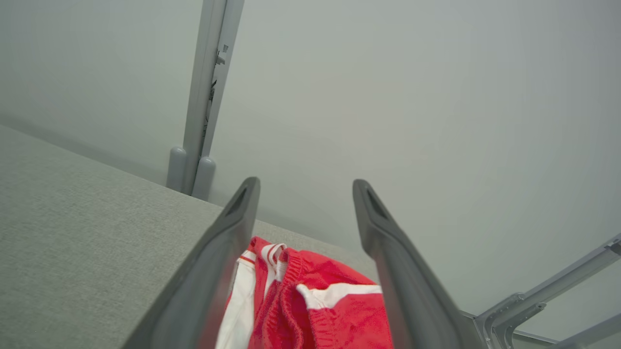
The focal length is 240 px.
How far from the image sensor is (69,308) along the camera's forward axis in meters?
0.17

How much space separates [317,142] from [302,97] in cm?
10.6

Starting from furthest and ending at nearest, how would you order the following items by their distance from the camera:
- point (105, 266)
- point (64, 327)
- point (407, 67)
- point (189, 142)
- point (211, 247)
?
point (189, 142) > point (407, 67) > point (105, 266) > point (64, 327) > point (211, 247)

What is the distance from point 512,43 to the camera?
0.41 m

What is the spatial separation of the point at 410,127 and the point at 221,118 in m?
0.41

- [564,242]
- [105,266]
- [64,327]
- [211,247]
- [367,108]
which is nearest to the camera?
[211,247]

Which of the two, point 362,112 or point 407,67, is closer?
point 407,67

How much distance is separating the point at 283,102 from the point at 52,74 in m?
0.51

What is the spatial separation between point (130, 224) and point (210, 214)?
86 mm

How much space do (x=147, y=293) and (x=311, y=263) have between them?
0.14 meters

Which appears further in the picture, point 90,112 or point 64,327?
point 90,112

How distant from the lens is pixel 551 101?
0.45m

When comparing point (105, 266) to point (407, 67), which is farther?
point (407, 67)

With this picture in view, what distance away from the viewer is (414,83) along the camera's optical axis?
1.498ft

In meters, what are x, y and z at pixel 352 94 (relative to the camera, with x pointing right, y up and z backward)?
(0.085, 0.153, -0.476)

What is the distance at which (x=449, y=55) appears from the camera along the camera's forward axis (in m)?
0.42

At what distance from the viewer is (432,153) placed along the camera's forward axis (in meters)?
0.53

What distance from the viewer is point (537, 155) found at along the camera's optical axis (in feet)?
1.69

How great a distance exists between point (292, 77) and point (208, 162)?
0.30 meters

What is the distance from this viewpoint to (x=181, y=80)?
0.48 m

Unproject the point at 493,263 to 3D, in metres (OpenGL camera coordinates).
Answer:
(0.552, -0.282, -0.699)

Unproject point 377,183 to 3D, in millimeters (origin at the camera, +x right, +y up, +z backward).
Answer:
(168, -33, -589)

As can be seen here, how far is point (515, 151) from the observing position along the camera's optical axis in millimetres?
515
